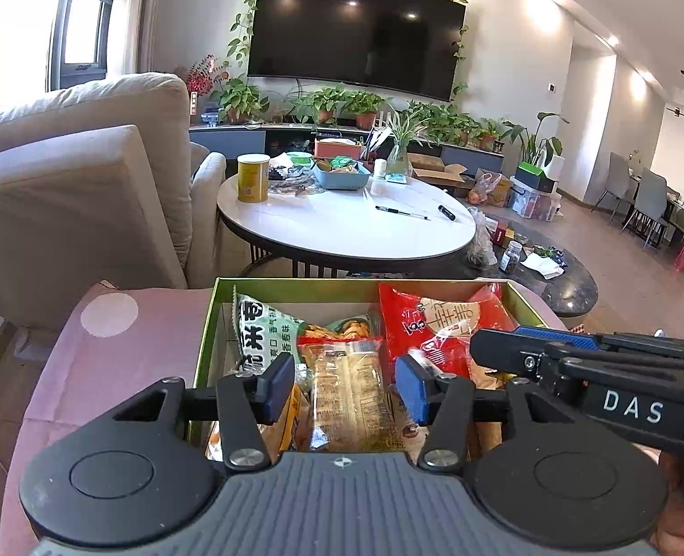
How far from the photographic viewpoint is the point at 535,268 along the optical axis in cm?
87.8

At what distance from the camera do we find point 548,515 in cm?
3.7

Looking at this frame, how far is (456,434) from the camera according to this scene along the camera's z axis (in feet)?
0.222

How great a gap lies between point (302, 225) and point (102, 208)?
1.548ft

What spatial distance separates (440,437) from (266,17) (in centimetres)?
249.3

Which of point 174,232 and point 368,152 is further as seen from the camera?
point 368,152

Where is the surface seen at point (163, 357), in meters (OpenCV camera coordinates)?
(-0.156, 0.068, 0.253)

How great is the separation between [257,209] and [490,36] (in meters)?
2.704

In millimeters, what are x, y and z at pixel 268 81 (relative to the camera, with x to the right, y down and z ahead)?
(-518, -1388, 2008)

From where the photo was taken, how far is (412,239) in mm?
740

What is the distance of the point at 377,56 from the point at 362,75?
18.9 cm

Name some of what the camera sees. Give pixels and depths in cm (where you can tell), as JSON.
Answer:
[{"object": "green cardboard box", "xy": [206, 341], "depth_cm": 19.4}, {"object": "round white table", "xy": [343, 226], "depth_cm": 76.2}, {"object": "green-and-white printed packet", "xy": [258, 332], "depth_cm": 22.0}, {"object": "beige sofa", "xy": [99, 173], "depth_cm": 27.9}, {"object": "yellow canister", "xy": [254, 177], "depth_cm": 79.9}, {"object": "clear wrapped biscuit pack", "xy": [347, 385]}]

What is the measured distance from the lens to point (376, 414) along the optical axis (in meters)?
0.164

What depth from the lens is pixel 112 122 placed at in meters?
0.325

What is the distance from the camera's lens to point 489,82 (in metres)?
2.304

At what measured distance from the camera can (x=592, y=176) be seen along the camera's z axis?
3.148 metres

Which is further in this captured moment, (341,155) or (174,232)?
(341,155)

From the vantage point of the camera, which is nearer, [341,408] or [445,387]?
[445,387]
